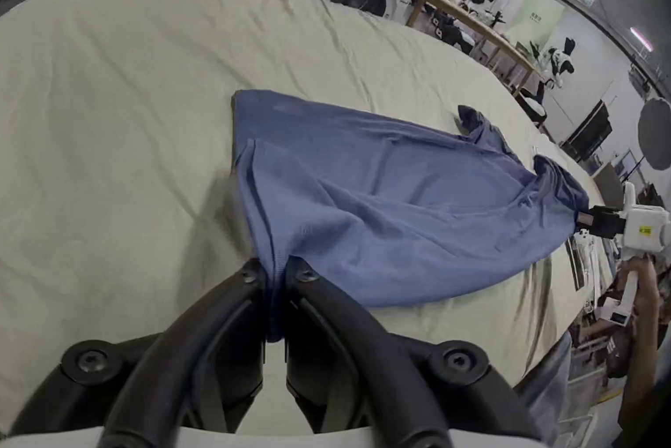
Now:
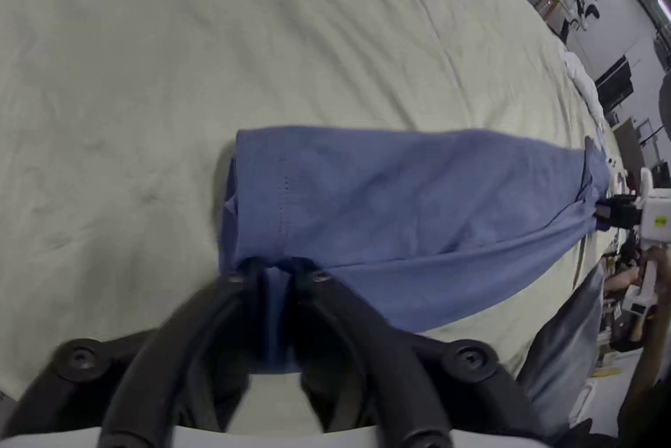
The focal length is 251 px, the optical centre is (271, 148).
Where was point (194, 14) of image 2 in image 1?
[183, 197]
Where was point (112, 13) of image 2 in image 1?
[112, 182]
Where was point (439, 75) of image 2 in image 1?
hidden
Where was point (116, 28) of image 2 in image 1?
[117, 202]
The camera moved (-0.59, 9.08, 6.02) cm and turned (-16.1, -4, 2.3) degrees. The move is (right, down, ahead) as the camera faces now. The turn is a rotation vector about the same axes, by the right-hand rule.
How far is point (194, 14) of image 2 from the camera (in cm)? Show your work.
In image 1: (183, 197)
Lens distortion: too large to triangulate
Depth by eye ~ 17.6 cm
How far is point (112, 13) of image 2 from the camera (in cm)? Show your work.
In image 1: (112, 182)
Lens distortion: too large to triangulate
Depth by eye ~ 16.2 cm
